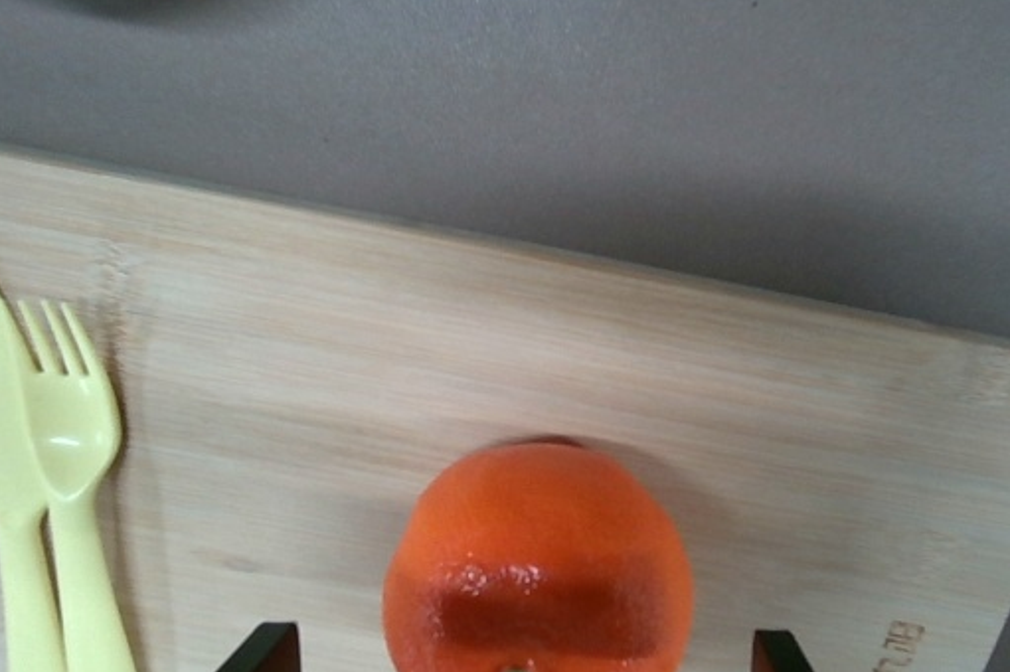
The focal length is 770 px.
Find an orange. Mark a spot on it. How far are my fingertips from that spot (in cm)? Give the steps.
Where the fingertips would meet: pixel (527, 671), depth ≈ 16.4 cm
Orange: pixel (540, 576), depth ≈ 16.5 cm
Forward = object depth − fingertip depth = 16.5 − 16.4 = 0.1 cm
Right of the fingertips ≈ 0.3 cm
Down from the fingertips ≈ -2.1 cm
Distance = √(forward² + right² + down²) = √(0.1² + 0.3² + (-2.1)²) = 2.1 cm
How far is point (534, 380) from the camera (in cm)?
20.5
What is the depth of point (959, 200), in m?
0.198
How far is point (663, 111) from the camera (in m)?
0.195
